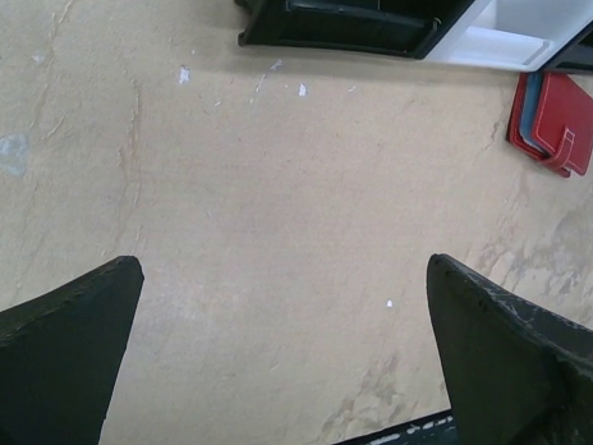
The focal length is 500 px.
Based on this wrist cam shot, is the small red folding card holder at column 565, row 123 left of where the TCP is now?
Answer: No.
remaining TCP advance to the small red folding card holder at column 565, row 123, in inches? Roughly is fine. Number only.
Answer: 9
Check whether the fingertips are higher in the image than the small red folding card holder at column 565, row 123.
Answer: No.
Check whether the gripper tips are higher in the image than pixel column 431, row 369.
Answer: Yes.
